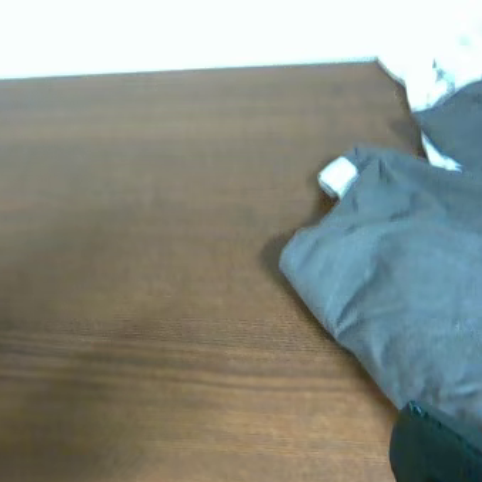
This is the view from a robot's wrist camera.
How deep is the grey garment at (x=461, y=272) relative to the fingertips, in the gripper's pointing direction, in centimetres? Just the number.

18

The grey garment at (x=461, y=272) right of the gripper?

Yes.

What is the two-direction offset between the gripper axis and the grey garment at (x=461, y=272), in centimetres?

17 right, then 6 down

